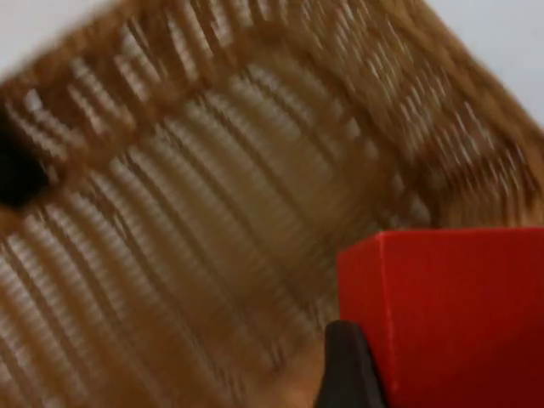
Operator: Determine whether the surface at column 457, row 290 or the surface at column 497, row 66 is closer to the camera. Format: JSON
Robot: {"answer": "surface at column 457, row 290"}
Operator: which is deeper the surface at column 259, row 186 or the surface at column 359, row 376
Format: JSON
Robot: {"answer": "surface at column 259, row 186"}
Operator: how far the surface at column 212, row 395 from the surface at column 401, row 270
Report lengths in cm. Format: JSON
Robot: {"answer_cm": 23.5}
